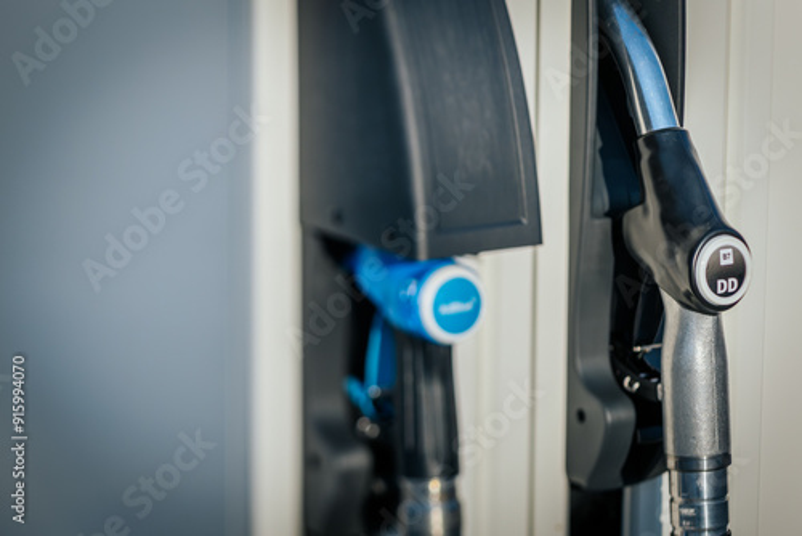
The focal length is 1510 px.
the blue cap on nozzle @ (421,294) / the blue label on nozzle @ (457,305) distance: 0.03 metres.
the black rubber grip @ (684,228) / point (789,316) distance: 0.26 metres.
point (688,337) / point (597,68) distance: 0.27 metres.
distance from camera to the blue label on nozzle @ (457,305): 1.28 metres.
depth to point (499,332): 1.60 metres.
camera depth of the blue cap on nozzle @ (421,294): 1.27 metres.
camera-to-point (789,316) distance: 1.45 metres.
